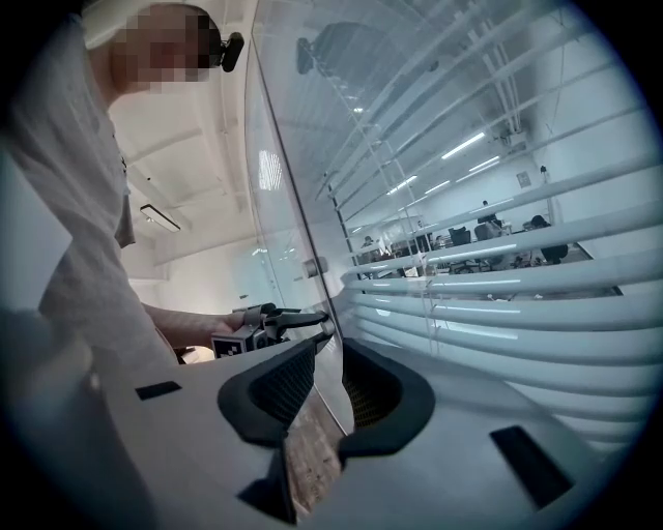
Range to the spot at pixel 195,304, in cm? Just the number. 333.4
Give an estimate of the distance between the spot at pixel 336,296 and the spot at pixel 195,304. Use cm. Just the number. 483.0
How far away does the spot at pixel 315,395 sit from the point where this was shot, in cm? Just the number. 129.2
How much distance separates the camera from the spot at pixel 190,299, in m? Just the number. 3.309
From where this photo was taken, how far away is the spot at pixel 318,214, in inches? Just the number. 9.9
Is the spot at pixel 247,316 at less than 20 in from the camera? Yes
